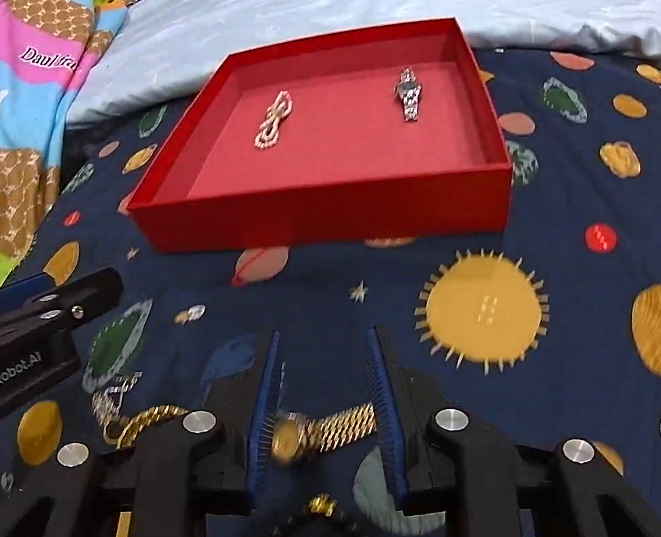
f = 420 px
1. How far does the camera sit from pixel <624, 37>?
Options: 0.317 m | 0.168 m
0.317 m
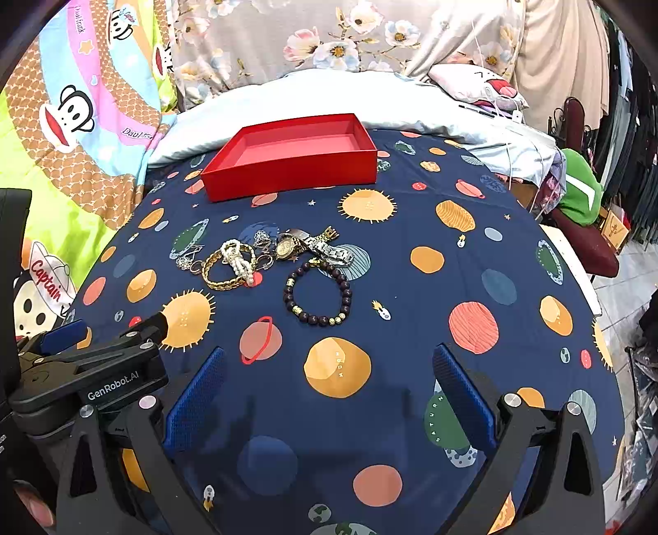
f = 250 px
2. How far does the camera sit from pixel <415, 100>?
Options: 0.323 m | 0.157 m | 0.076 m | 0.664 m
0.664 m
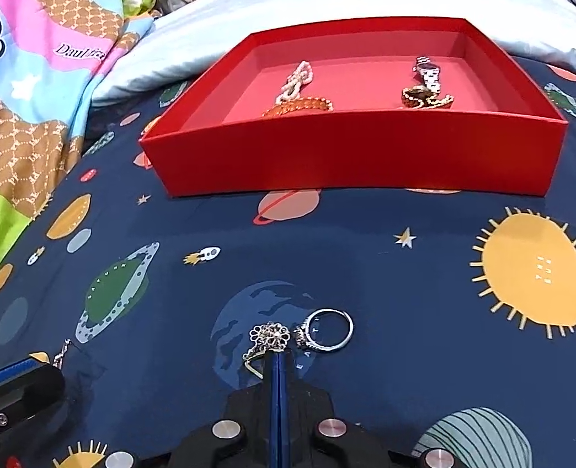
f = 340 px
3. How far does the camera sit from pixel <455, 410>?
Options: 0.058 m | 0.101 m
0.101 m
